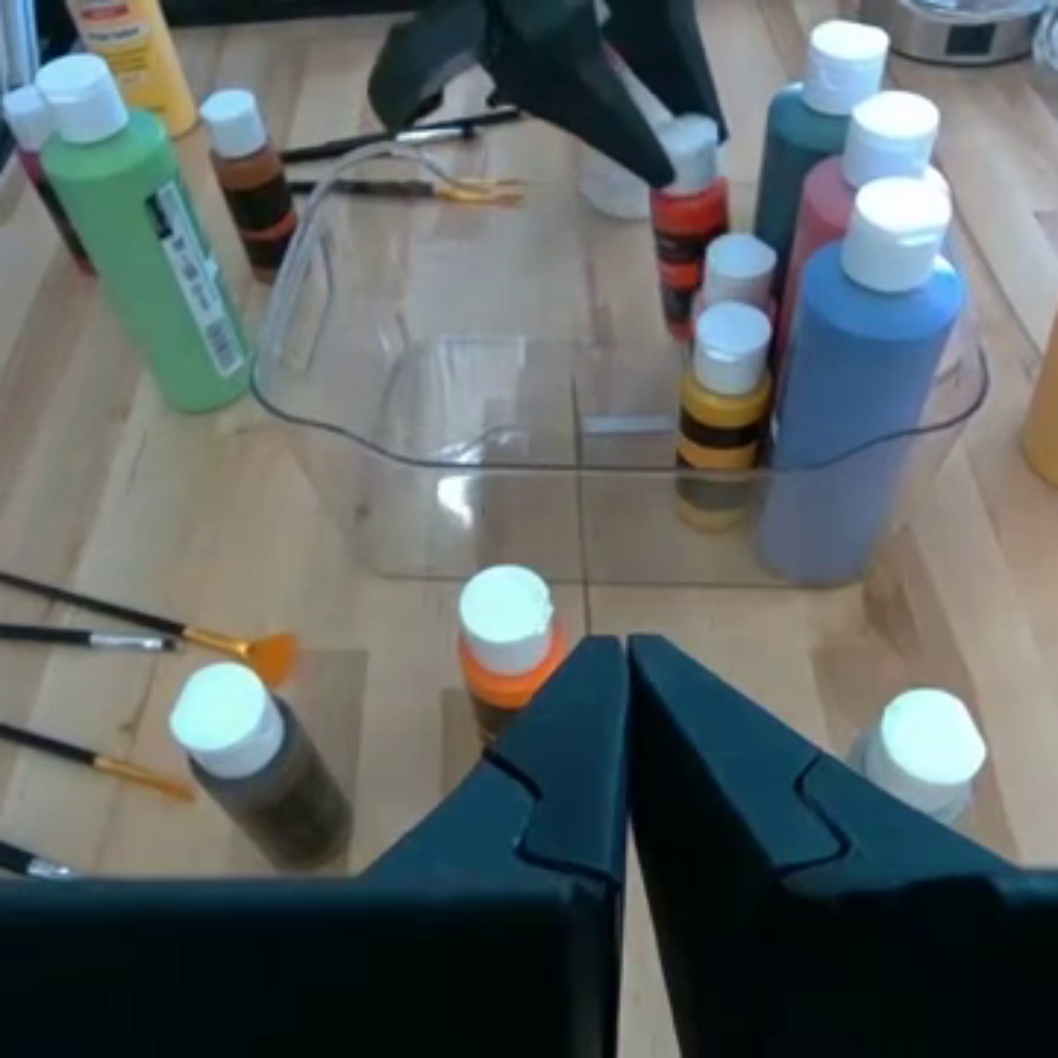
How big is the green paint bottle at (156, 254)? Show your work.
True span ≈ 16.1 cm
Edges: (59, 59), (229, 401)
Apparent span = √((229 - 59)² + (401 - 59)²) = 382 px
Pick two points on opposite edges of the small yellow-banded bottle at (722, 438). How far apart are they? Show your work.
True span ≈ 8.3 cm
Edges: (714, 531), (734, 302)
Apparent span = √((734 - 714)² + (531 - 302)²) = 230 px
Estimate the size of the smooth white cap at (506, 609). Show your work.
True span ≈ 3.2 cm
Edges: (506, 565), (506, 674)
Apparent span = 674 - 565 = 109 px
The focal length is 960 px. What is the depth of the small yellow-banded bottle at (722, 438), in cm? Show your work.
Distance from the camera = focal length · true span / apparent span = 960 · 8.3 / 230 = 34.6 cm
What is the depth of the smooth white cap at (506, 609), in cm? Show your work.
Distance from the camera = focal length · true span / apparent span = 960 · 3.2 / 109 = 28.2 cm
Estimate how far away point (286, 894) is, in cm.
3.5
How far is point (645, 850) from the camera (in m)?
0.10
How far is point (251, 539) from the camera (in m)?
0.42
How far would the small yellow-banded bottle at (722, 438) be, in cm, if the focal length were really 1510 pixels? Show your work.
Distance from the camera = focal length · true span / apparent span = 1510 · 8.3 / 230 = 54.5 cm
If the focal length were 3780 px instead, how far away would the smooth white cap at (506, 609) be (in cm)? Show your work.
Distance from the camera = focal length · true span / apparent span = 3780 · 3.2 / 109 = 111.0 cm
